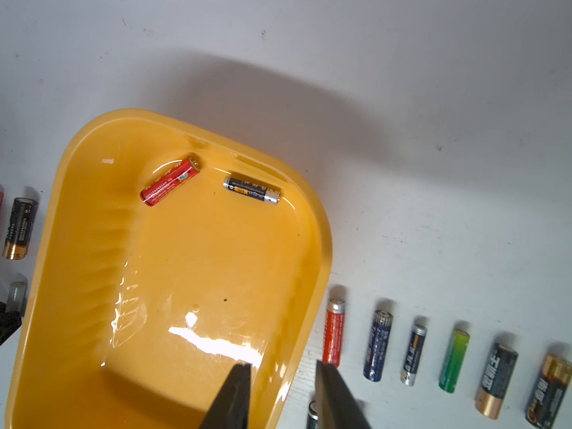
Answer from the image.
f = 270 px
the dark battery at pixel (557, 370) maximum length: 4.9 cm.
